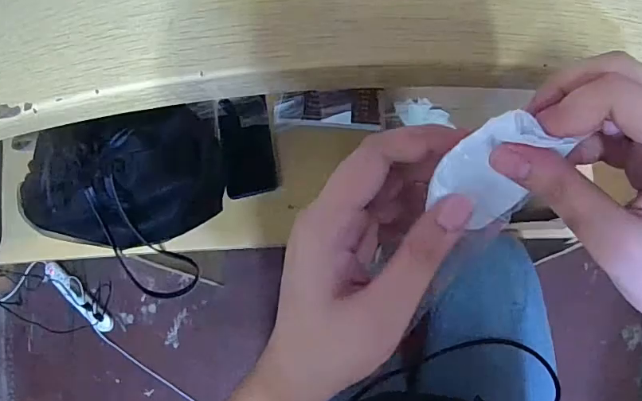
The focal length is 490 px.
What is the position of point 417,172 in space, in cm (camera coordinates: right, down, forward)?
(4.3, -1.3, 21.9)

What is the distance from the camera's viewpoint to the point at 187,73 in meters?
0.254

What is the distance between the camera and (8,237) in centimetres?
91.4

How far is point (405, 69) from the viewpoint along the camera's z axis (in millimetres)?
247

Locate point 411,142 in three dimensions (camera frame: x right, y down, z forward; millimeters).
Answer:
(38, -25, 203)

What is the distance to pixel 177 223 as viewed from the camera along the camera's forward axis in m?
0.690

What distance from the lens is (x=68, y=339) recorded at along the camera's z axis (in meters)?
1.245

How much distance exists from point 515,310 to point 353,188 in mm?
420

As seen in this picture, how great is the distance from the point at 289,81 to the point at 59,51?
156mm

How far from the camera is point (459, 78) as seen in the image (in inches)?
9.59

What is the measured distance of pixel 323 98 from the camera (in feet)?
2.181

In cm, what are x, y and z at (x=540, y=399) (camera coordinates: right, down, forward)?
(24.0, 21.4, 46.6)

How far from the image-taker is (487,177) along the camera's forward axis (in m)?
0.194

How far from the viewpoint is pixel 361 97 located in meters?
0.667
